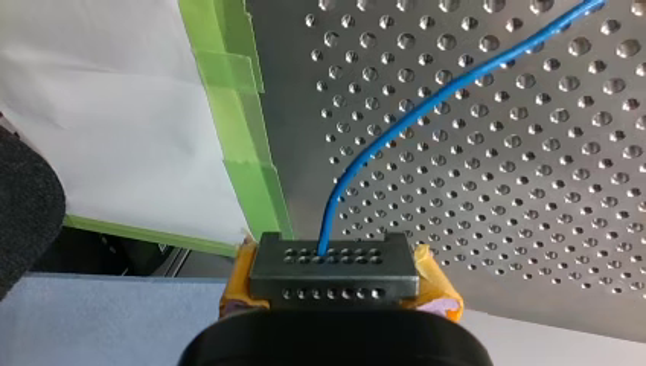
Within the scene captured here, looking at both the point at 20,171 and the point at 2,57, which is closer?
the point at 2,57

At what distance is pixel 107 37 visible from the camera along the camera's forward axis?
0.302 m

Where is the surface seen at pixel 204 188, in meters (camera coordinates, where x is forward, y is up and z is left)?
(0.393, 0.006, 0.103)

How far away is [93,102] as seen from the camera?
36.0 cm

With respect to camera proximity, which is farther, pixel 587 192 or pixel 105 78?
pixel 105 78

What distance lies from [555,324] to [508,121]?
220mm

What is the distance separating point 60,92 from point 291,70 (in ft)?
0.691

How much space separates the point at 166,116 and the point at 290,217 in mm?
125

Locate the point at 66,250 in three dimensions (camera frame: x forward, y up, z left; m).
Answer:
(0.819, -0.098, 0.460)

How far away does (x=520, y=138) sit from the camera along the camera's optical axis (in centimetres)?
26.1

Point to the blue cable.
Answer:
(457, 86)

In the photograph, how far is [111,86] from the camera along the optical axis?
33.7 cm

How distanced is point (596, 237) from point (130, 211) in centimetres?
41.0

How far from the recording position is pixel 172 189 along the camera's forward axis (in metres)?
0.411

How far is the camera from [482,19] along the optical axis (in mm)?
218

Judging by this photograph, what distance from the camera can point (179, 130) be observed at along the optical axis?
0.347 metres

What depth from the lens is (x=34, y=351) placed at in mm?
561
